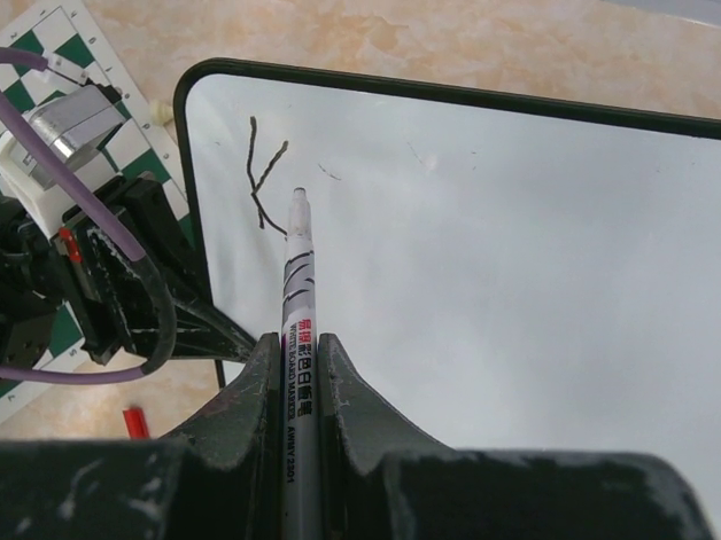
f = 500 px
How far from the camera would you say point x=630, y=276 is, in m? Leave out the unit.
0.217
What's the z-distance of point x=567, y=220 from the camera, in m? Leave out the unit.
0.207
As seen in the photo, which lies farther from the camera: point x=297, y=274 or point x=80, y=70?
point x=80, y=70
Tell which is farther away: point x=20, y=421 or point x=702, y=422.
point x=20, y=421
How much distance separates the camera from point x=4, y=88, in m? Leave out the unit.
0.465
